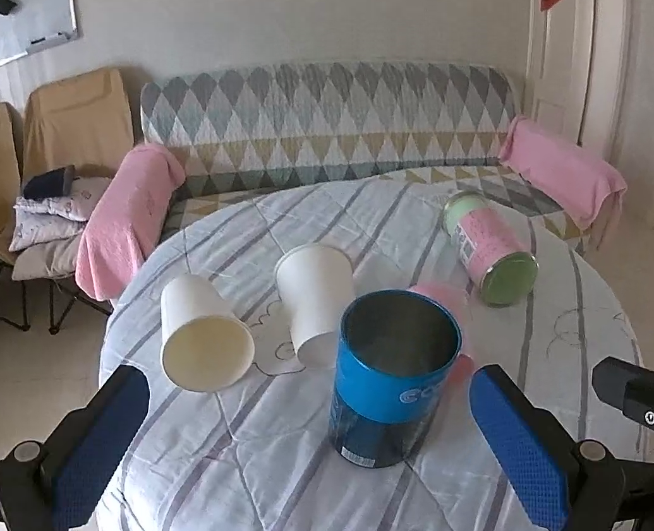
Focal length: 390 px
> Is the blue-banded cylindrical metal cup seen at 393,376 nearer than 10 centimetres to the camera or not? Return JSON.
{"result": false}
> Which one is deeper in the image, the spot at 443,168 or the green lid seen at 511,279? Return JSON.
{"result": "spot at 443,168"}
> Which is the far one, the spot at 47,38 or the spot at 521,375? Return JSON.
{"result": "spot at 47,38"}
> Which is the closer of the two, the spot at 276,366 or the spot at 530,190? Return JSON.
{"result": "spot at 276,366"}
> Let me know the depth of the spot at 14,132. In cm, please. Roughly is fine. Return JSON.
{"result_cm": 122}
> Need depth of the spot at 245,11 from the camera. In cm, please. Roughly is fine. Return JSON.
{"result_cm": 125}
> What distance is there between the green lid seen at 511,279 and the spot at 245,11, in cm? Roughly is fine. Return JSON.
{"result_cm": 142}
